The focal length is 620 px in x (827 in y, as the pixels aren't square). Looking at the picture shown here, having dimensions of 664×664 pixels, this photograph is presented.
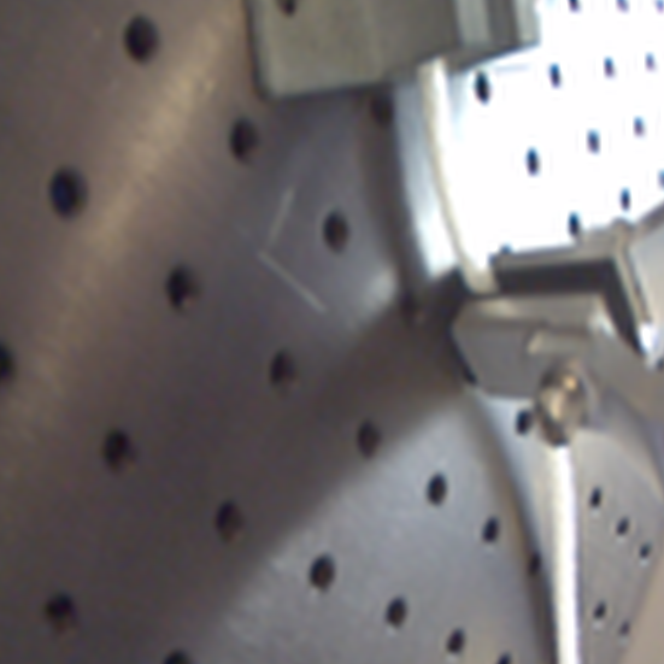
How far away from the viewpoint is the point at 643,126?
20.4cm

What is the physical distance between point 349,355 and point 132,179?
53 mm

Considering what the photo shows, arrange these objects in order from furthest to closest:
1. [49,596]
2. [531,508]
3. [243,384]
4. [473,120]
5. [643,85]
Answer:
[643,85]
[531,508]
[473,120]
[243,384]
[49,596]

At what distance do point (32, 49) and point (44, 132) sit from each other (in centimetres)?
1.1

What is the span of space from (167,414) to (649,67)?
0.206 meters

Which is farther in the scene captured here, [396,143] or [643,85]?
[643,85]

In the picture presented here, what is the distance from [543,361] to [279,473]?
0.054m

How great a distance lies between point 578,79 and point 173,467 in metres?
0.148

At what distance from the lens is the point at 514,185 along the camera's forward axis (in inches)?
6.26

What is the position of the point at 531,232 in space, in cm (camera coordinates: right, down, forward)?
(5.5, -2.1, 16.4)

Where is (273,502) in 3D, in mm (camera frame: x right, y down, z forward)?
(-12, 25, 121)

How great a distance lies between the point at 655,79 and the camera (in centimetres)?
20.8

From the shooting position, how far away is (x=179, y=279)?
116mm

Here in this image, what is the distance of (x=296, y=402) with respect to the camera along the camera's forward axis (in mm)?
123

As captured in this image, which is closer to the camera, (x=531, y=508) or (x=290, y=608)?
(x=290, y=608)

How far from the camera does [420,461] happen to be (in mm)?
144

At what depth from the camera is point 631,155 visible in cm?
19.7

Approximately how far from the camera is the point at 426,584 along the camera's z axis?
0.147 meters

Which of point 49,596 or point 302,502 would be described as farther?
point 302,502

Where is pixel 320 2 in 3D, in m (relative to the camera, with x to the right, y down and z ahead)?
(-0.003, -0.050, 0.118)

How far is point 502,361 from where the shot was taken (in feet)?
0.419

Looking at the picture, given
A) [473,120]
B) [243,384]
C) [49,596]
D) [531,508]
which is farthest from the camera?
[531,508]

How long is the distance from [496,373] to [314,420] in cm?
4.0
